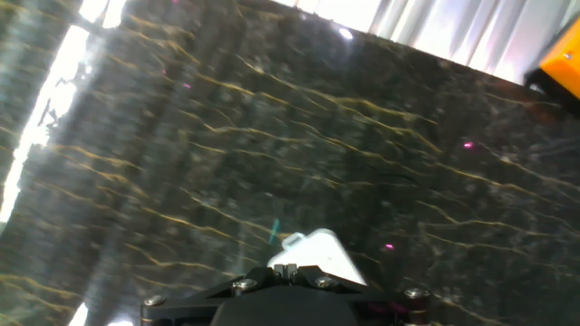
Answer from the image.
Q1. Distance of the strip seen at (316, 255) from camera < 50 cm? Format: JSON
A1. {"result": true}

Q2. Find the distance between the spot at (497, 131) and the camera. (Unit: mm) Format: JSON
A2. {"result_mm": 387}

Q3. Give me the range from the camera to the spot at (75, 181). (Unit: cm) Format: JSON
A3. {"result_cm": 41.6}

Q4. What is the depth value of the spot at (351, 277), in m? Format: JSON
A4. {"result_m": 0.369}

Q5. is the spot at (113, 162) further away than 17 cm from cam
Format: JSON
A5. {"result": true}

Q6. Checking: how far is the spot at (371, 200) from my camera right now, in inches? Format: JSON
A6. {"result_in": 15.5}

